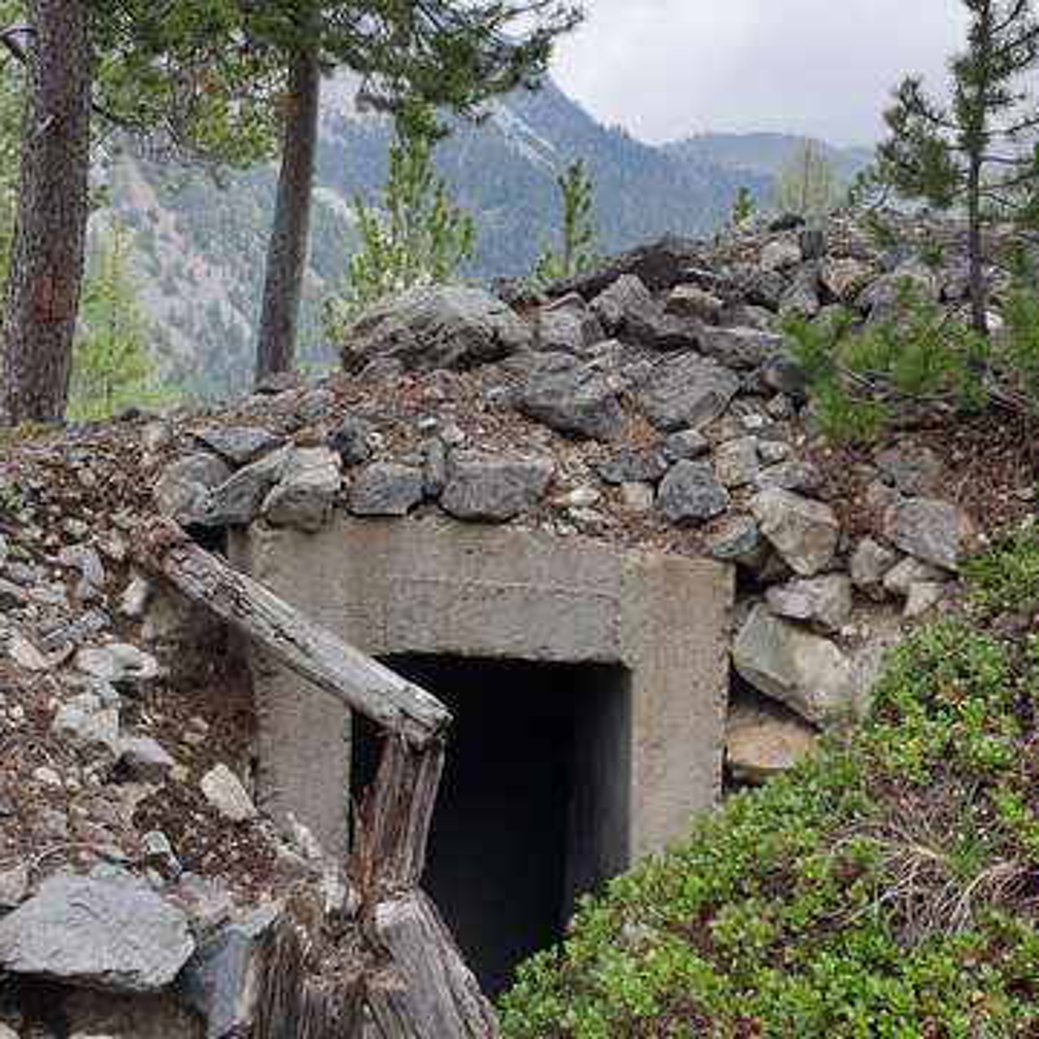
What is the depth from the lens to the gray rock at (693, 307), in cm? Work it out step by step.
Edges: (666, 295), (721, 310)
Physical size across the line of sight ≈ 30.0 cm
Size in pixels = √((721 - 666)² + (310 - 295)²) = 57 px
Focal length ≈ 1210 px
Distance = focal length × physical size / size in pixels = 1210 × 30.0 / 57 = 636.8 cm
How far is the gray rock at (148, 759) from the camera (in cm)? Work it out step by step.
Edges: (118, 764), (179, 764)
Physical size across the line of sight ≈ 21.9 cm
Size in pixels = 179 - 118 = 61 px
Distance = focal length × physical size / size in pixels = 1210 × 21.9 / 61 = 434.4 cm
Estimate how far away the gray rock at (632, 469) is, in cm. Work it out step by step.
Edges: (596, 468), (669, 464)
Physical size across the line of sight ≈ 33.4 cm
Size in pixels = √((669 - 596)² + (468 - 464)²) = 73 px
Distance = focal length × physical size / size in pixels = 1210 × 33.4 / 73 = 553.6 cm
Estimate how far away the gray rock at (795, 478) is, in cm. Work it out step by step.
Edges: (760, 472), (825, 485)
Physical size across the line of sight ≈ 29.9 cm
Size in pixels = √((825 - 760)² + (485 - 472)²) = 66 px
Distance = focal length × physical size / size in pixels = 1210 × 29.9 / 66 = 548.2 cm
